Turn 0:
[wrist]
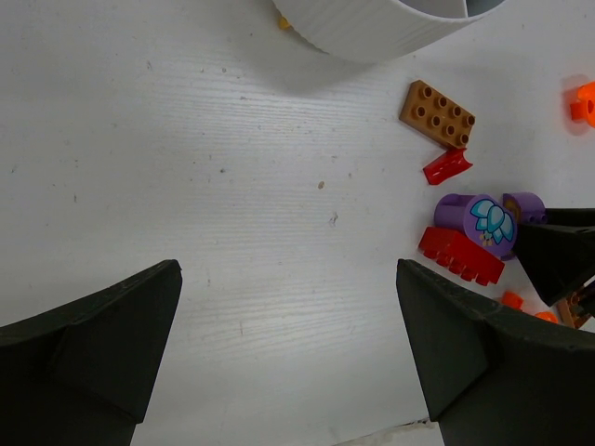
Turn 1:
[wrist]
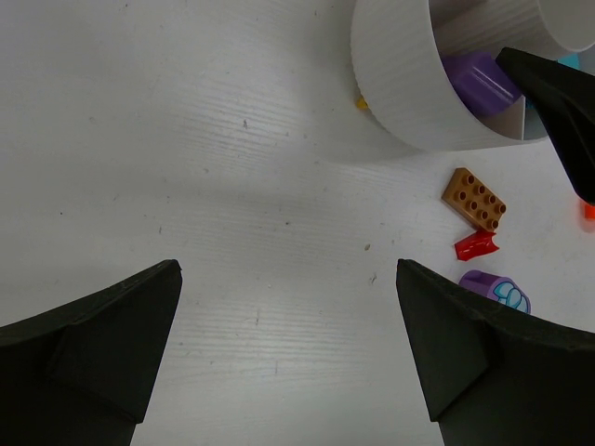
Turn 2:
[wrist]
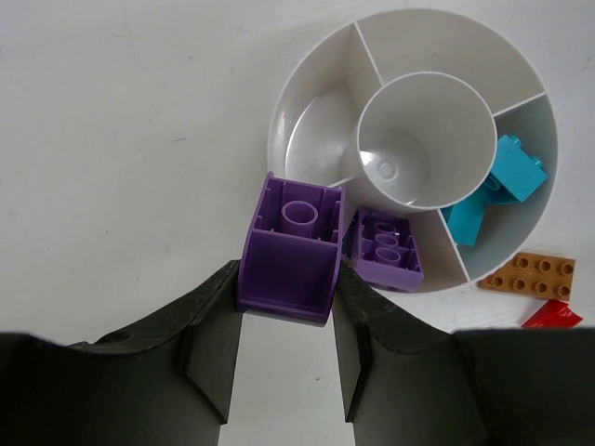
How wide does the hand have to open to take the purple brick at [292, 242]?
32 mm
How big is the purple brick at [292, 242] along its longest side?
53 mm
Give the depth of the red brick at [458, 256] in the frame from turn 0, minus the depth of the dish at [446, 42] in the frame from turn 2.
84 mm
